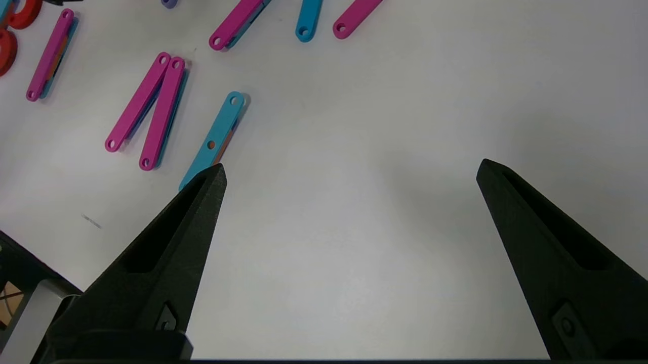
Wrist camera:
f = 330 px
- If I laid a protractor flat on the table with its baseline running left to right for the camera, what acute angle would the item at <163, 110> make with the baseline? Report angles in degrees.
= 73
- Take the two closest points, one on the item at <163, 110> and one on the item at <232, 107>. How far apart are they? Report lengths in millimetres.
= 44
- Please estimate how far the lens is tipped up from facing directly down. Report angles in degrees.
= 19
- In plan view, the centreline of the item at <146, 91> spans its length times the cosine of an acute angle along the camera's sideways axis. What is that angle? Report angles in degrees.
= 53
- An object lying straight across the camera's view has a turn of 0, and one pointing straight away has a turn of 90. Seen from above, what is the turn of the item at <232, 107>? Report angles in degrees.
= 60
